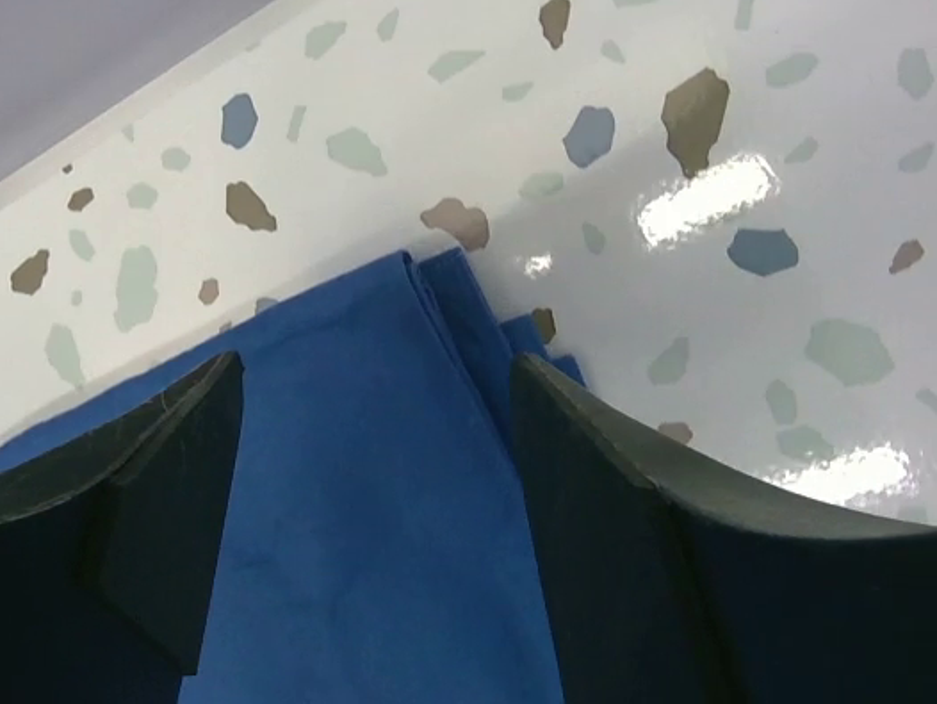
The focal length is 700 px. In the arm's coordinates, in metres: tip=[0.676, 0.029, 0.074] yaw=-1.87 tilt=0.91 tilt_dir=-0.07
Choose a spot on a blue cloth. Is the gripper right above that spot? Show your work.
Blue cloth: at (376, 571)
Going straight down, the gripper lands at: (424, 351)
Gap right in the picture ≈ -0.015 m
Gap up in the picture ≈ -0.065 m
Picture right, in the arm's axes = (cos(yaw), sin(yaw)) = (cos(-1.87), sin(-1.87)) = (-0.295, -0.956)
Picture up, in the arm's axes = (-sin(yaw), cos(yaw)) = (0.956, -0.295)
Move = gap right × picture right + gap up × picture up = -0.015 × (-0.295, -0.956) + (-0.065) × (0.956, -0.295) = (-0.058, 0.034) m
Target = tip + move = (0.676, 0.029) + (-0.058, 0.034) = (0.618, 0.063) m
Length of the move = √((-0.058)² + 0.034²) = 0.067 m
Lined up (within 0.02 m)? 0.067 ≥ 0.02, so no
